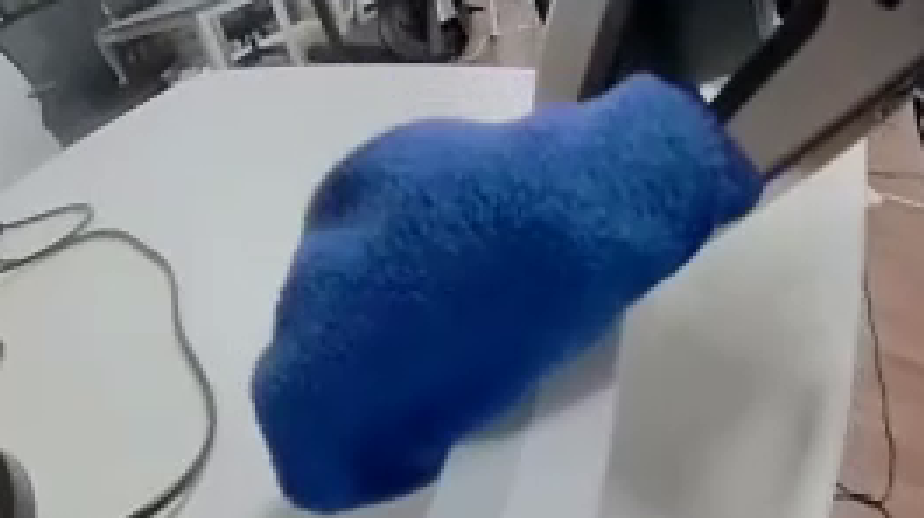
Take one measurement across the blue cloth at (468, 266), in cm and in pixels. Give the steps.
Physical size ≈ 5.1 cm
Edges: (366, 145), (552, 367)
Size in the image = √((552 − 366)² + (367 − 145)²) = 290 px
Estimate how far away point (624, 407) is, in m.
0.172
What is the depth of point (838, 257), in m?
0.203
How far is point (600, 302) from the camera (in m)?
0.088
